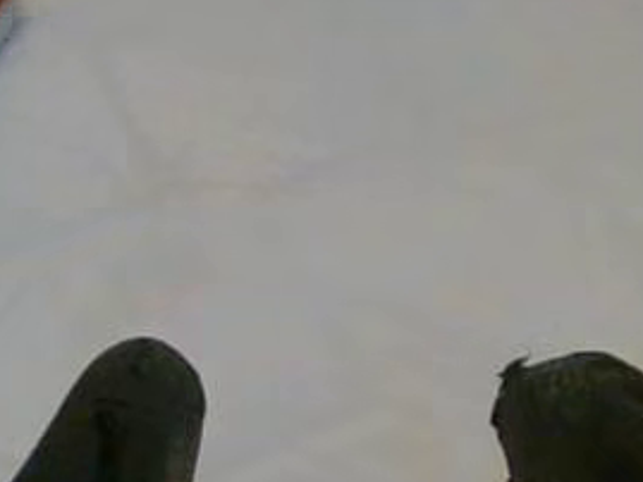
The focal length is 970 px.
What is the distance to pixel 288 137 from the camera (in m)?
0.352

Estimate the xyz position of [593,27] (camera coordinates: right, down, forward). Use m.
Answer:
(0.108, -0.084, 0.399)

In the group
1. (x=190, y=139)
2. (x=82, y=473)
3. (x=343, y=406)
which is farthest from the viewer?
(x=190, y=139)

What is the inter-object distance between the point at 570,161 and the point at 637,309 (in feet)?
0.219

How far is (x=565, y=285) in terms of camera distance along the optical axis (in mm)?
306

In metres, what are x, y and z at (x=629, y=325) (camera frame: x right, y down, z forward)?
(0.093, 0.026, 0.295)

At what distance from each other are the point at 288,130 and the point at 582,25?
0.436 ft

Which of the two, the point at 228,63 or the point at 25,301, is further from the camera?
the point at 228,63

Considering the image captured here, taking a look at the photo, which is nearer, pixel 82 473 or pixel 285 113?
pixel 82 473

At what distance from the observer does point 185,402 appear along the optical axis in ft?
0.320

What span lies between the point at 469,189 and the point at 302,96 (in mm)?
76

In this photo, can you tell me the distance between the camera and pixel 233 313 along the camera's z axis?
0.976ft

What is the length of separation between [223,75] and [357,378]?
0.148 m

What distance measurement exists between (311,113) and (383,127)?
0.089 feet

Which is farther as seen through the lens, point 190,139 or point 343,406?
point 190,139

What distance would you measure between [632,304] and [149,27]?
218mm

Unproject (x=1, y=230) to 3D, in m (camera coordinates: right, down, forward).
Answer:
(-0.107, -0.003, 0.319)

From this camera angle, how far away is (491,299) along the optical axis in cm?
30.2

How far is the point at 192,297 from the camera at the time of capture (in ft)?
0.990

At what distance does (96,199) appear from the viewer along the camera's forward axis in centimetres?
33.0

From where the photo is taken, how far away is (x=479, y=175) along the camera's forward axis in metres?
0.340

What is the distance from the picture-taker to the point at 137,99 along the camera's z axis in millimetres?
365

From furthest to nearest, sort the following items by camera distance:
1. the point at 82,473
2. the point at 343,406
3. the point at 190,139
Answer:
the point at 190,139, the point at 343,406, the point at 82,473
